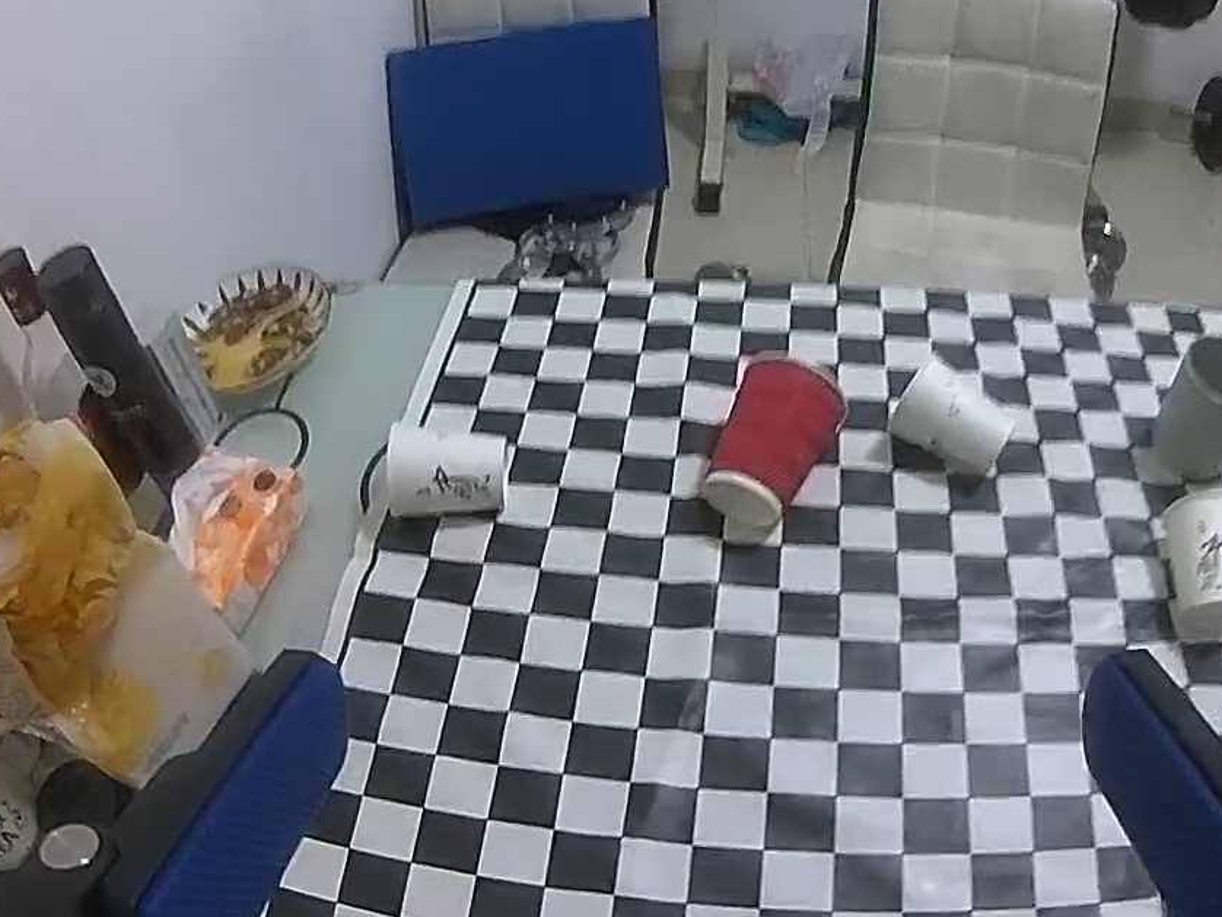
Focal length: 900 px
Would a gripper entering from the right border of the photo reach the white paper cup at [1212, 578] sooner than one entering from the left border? yes
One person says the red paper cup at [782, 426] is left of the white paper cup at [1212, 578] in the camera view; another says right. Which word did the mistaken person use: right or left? right
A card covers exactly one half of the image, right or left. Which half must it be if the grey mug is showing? left
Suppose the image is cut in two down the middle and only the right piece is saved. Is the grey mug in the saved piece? yes
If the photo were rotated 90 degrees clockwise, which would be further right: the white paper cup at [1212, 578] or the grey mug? the grey mug
